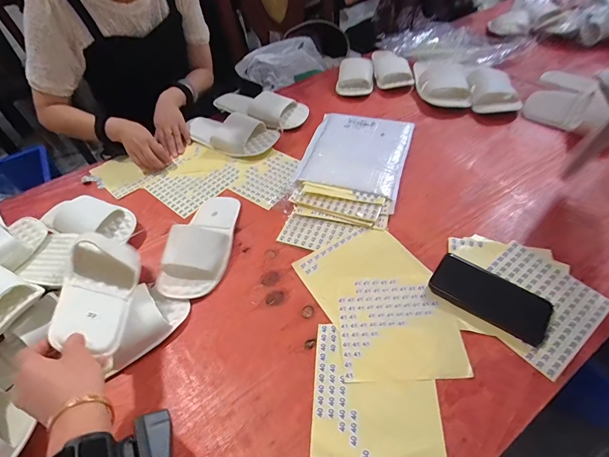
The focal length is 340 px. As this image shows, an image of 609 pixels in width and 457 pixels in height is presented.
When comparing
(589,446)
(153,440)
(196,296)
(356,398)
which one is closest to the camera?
(153,440)

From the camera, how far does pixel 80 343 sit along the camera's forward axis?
38.0 centimetres

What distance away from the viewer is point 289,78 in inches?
39.91

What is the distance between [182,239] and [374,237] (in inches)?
12.92

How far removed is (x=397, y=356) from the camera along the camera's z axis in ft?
1.548

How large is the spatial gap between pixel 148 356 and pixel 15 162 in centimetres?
97.1

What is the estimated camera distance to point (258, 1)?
1079 millimetres

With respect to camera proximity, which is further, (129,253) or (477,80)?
(477,80)

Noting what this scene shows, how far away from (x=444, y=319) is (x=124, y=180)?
712 millimetres

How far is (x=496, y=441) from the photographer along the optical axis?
1.310 feet

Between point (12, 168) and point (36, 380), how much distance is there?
105.1 cm

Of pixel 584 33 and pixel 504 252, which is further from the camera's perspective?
pixel 584 33

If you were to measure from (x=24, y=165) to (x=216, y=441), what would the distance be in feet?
3.702

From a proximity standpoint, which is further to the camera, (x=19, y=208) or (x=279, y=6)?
(x=279, y=6)

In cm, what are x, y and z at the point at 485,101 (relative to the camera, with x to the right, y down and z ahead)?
(43.9, -30.9, 83.1)

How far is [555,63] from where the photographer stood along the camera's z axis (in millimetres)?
908

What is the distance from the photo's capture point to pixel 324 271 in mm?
573

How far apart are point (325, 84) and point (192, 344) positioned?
819 millimetres

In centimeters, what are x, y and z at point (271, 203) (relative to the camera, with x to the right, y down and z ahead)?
(-6.5, -4.9, 68.3)

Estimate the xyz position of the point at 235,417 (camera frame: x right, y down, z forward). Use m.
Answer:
(-0.088, 0.241, 0.438)

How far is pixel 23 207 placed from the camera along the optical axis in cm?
72.7

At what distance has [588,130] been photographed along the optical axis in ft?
2.331

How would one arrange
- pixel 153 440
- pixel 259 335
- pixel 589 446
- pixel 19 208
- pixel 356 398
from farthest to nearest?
pixel 589 446 → pixel 19 208 → pixel 259 335 → pixel 356 398 → pixel 153 440
